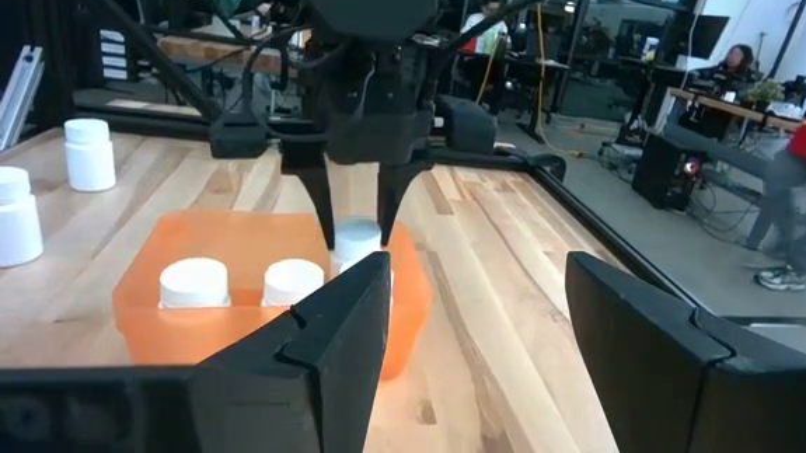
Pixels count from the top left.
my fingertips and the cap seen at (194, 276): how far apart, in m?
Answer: 0.225
